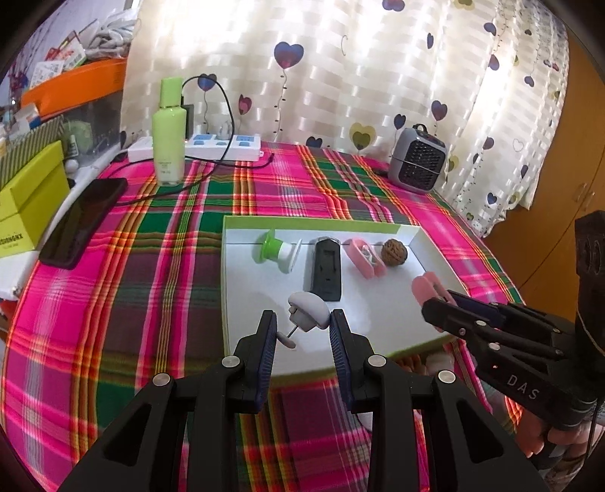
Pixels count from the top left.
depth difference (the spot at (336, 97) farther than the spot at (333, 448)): 33 cm
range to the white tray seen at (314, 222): 23 cm
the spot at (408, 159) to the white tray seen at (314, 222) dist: 30 cm
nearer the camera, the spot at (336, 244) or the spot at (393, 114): the spot at (336, 244)
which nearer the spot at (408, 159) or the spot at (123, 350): the spot at (123, 350)
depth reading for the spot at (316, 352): 17 cm
